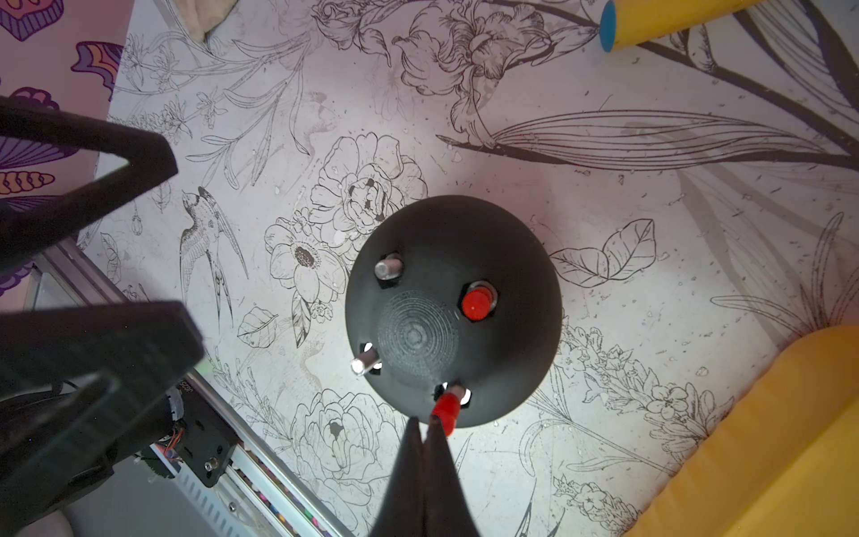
20 cm: is the black round dome @ (x=457, y=241) wider than that? Answer: No.
Along the viewing direction, how far away is the black round dome @ (x=457, y=241)? Answer: 12.8 cm.
